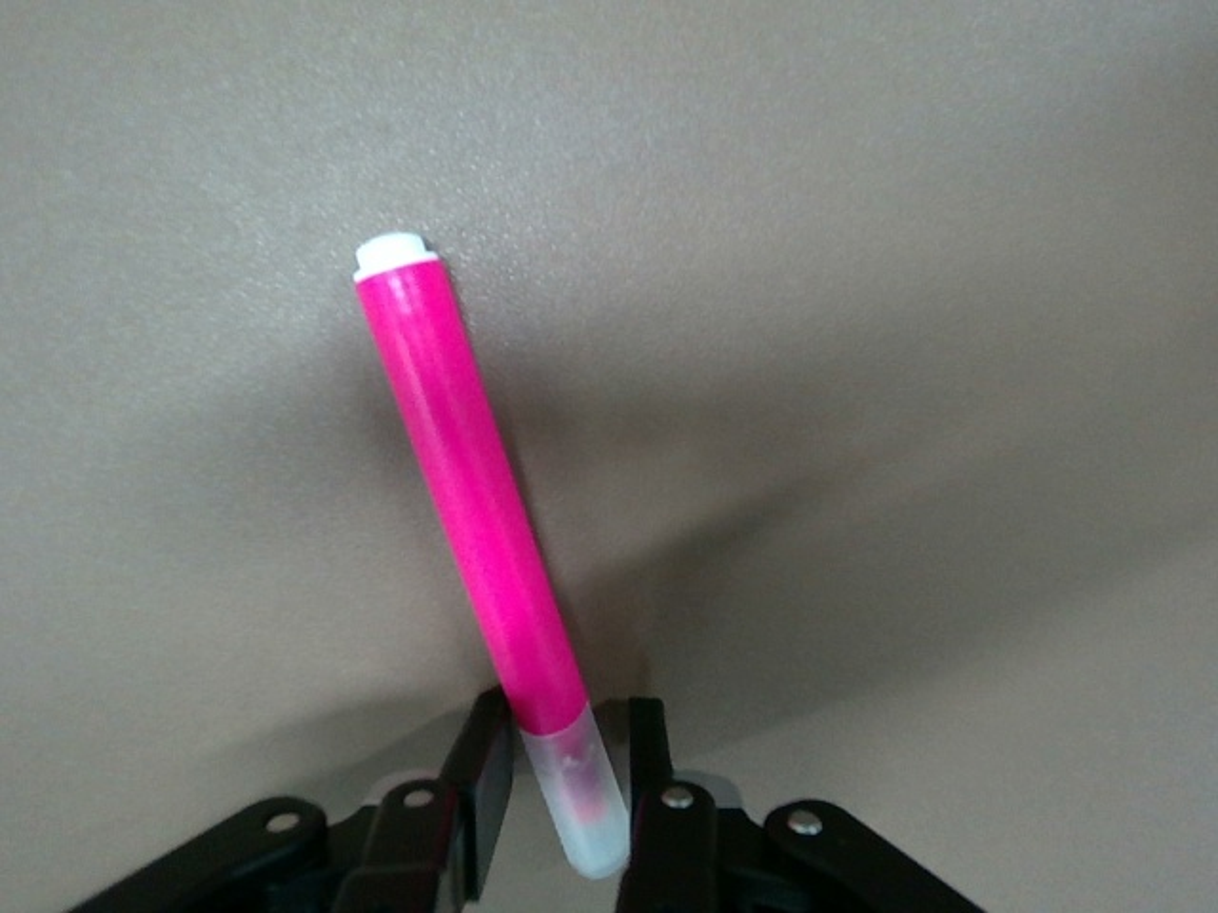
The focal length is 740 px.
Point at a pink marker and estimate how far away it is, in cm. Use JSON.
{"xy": [404, 286], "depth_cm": 12.3}
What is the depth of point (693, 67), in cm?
12.7
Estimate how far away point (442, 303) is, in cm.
12.6
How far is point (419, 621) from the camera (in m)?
0.145
